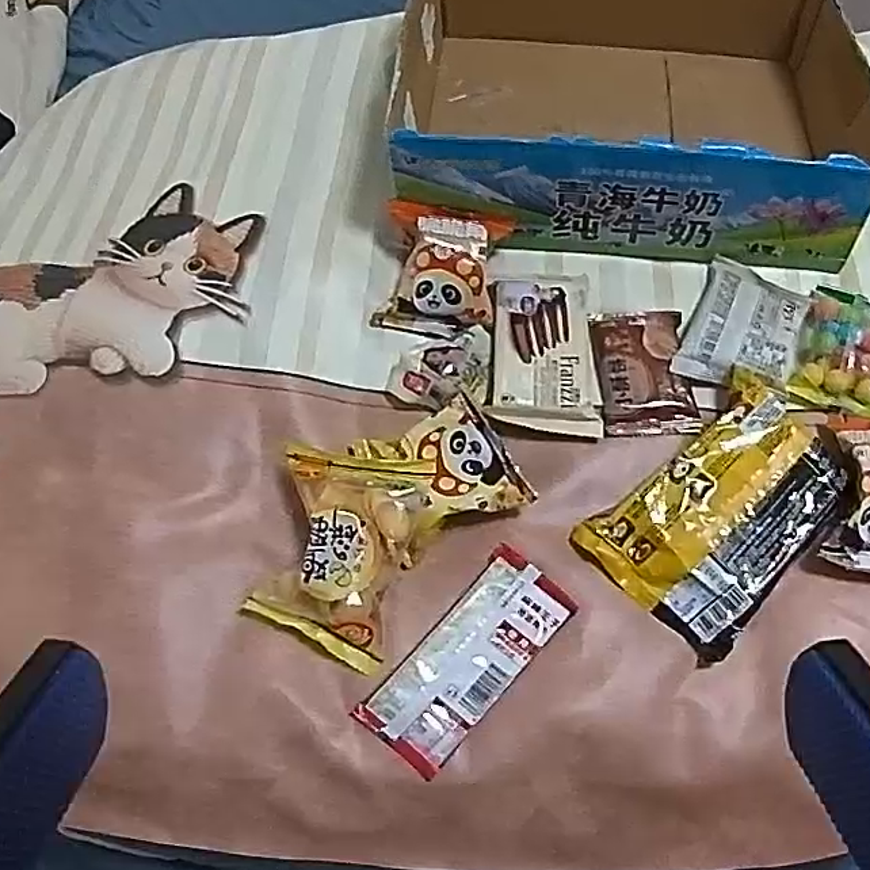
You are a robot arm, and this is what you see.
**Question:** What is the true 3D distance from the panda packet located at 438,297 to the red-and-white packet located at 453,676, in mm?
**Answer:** Looks like 251 mm.

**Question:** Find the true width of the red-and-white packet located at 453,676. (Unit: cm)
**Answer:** I'd estimate 6 cm.

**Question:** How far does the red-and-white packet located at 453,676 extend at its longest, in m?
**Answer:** Best guess, 0.14 m.

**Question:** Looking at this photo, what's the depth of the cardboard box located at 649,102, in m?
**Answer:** Roughly 0.67 m.

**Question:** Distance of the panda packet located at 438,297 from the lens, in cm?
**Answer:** Maybe 57 cm.

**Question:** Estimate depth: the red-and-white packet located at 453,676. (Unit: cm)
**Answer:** About 49 cm from the camera.

